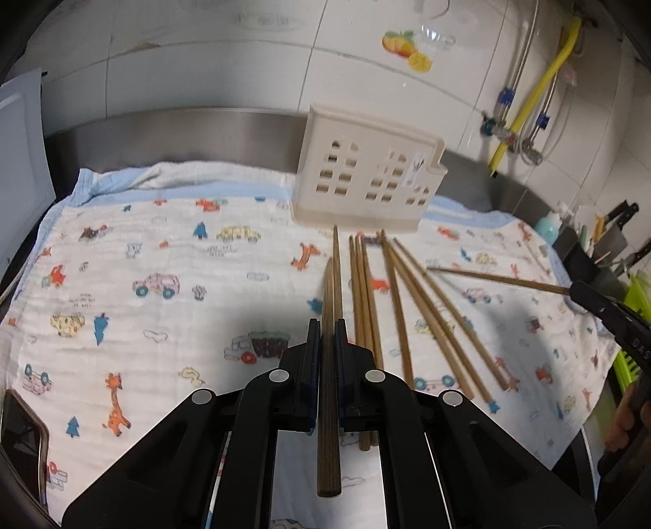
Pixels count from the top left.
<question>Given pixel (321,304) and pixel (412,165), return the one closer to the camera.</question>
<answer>Of pixel (321,304) and pixel (412,165), the shallower in depth is pixel (321,304).</answer>
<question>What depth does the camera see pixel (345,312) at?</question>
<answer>In camera coordinates, pixel (345,312) has a depth of 22.9 cm.</answer>
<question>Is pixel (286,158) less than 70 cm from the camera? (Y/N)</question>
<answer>Y</answer>
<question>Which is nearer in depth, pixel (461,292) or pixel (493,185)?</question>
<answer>Checking pixel (461,292) against pixel (493,185), the one with less depth is pixel (461,292).</answer>
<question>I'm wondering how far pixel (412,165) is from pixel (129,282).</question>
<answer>The estimated distance from pixel (412,165) to pixel (129,282) is 33.4 cm.</answer>
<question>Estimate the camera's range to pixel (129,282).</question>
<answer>In camera coordinates, pixel (129,282) has a depth of 18.6 cm.</answer>
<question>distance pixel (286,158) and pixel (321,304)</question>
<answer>In the real scene, pixel (286,158) and pixel (321,304) are separated by 24.2 cm, point to point.</answer>
